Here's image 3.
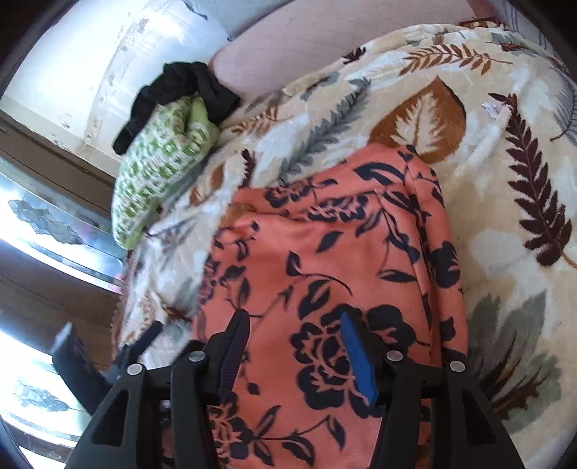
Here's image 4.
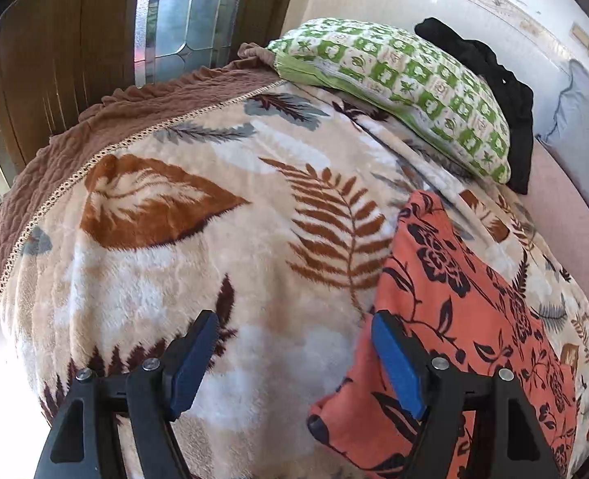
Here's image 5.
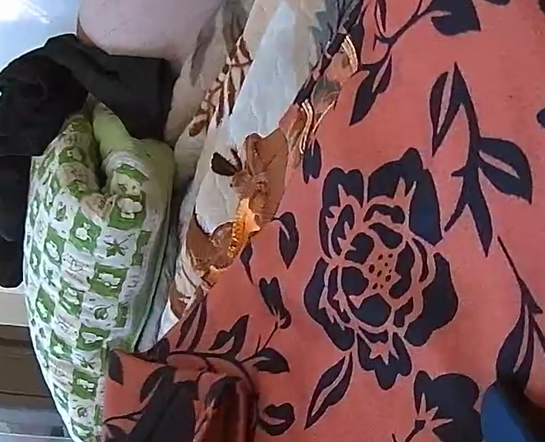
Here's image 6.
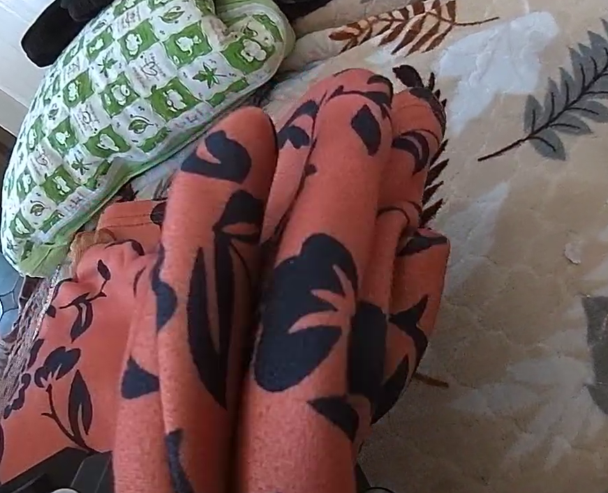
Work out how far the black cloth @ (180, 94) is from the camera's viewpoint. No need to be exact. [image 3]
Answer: 42 cm
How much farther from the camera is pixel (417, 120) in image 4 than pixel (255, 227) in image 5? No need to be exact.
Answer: 9 cm
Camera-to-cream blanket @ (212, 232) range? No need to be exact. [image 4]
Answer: 18 cm
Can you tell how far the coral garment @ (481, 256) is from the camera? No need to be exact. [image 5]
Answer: 10 cm
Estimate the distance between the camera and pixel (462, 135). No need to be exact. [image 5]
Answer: 11 cm
